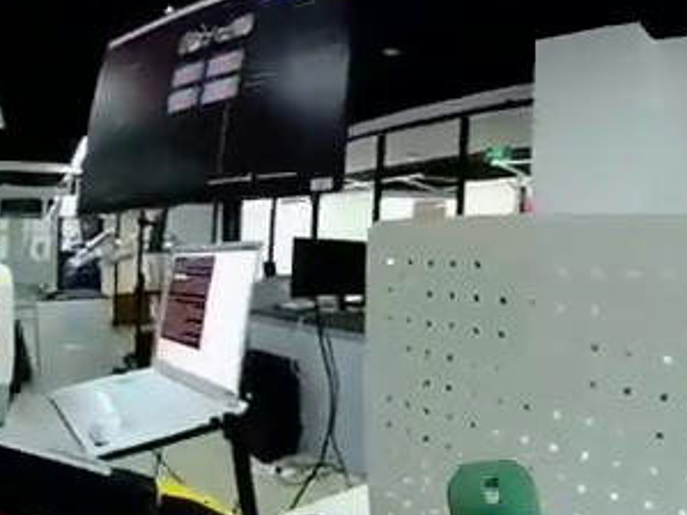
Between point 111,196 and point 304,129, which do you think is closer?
point 304,129

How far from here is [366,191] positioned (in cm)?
514.1

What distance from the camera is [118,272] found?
15.011 feet

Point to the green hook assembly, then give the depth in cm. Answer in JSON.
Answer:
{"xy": [490, 493], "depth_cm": 11.8}

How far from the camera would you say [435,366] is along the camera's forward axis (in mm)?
400

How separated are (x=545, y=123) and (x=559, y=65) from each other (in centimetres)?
40.7

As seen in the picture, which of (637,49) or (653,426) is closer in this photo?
(653,426)

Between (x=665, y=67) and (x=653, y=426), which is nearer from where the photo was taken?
(x=653, y=426)

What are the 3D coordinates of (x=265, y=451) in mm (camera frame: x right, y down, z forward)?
(-477, 1035, 2517)

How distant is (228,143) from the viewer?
2.239 feet

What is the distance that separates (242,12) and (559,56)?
8.815ft

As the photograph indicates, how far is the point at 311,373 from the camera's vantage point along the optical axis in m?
2.69

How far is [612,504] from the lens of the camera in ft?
0.86

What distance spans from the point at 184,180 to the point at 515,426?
1.963ft

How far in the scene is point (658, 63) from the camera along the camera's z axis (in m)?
2.31

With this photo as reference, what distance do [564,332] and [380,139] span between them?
4.88 metres

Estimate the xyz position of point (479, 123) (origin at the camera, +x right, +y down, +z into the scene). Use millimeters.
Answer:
(1133, -1192, 4027)

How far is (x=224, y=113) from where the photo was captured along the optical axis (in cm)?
69.0
